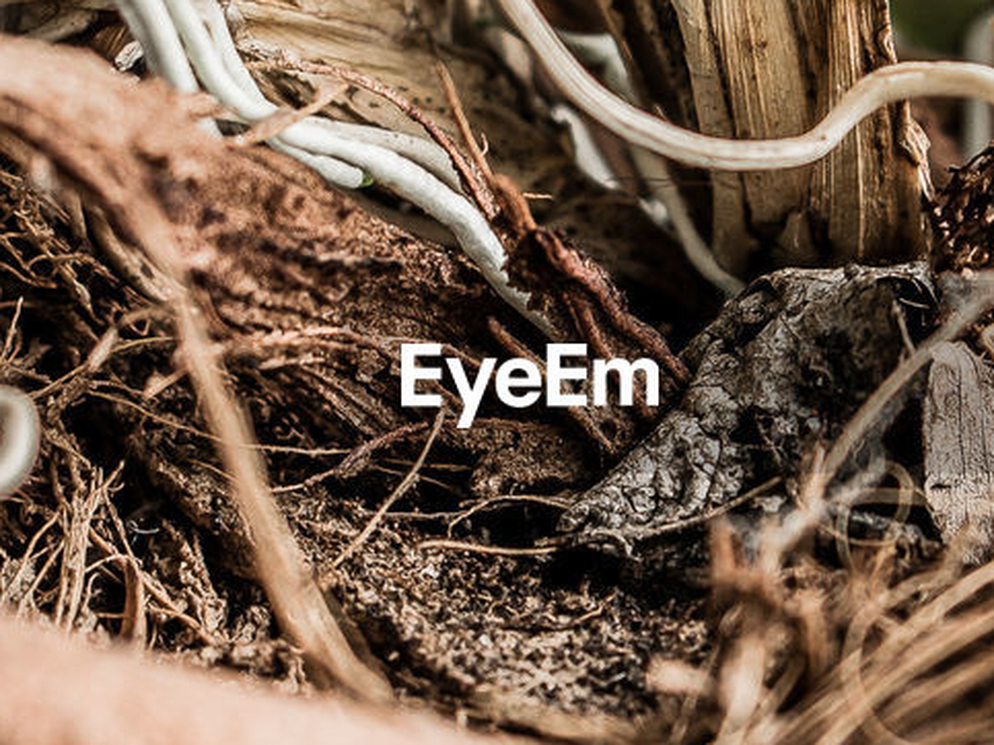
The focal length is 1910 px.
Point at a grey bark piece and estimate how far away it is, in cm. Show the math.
Position in the image: (758, 400)
Endpoints: (585, 542), (914, 266)
Apparent size = sqrt((914 - 585)^2 + (542 - 266)^2) = 429 px
Actual size ≈ 4.0 cm
Distance = focal length * actual size / apparent size = 1910 * 4.0 / 429 = 17.8 cm
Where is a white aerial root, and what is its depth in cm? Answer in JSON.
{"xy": [848, 118], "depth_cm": 15.4}
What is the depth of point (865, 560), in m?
0.164
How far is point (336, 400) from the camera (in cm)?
17.8
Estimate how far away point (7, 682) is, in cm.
11.6
